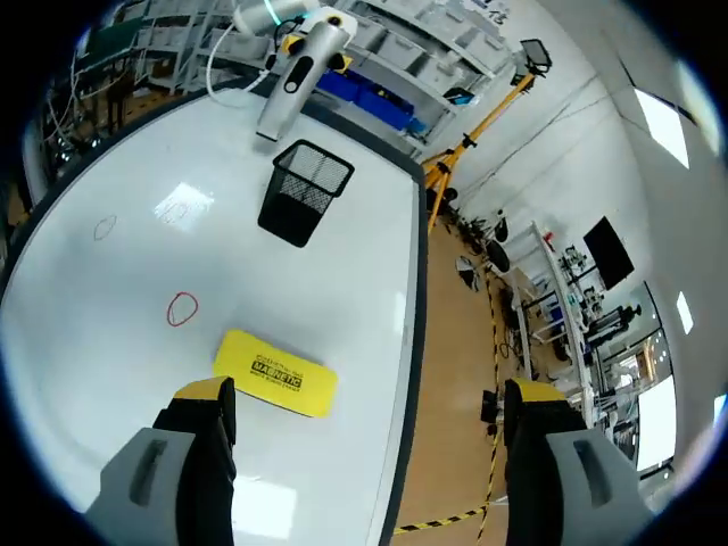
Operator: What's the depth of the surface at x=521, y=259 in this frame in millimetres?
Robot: 2260 mm
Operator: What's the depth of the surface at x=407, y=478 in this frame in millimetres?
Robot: 892 mm
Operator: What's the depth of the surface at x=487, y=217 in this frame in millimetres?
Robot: 2489 mm
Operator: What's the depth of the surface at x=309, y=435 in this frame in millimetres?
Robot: 189 mm
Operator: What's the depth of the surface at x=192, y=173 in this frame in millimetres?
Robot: 248 mm
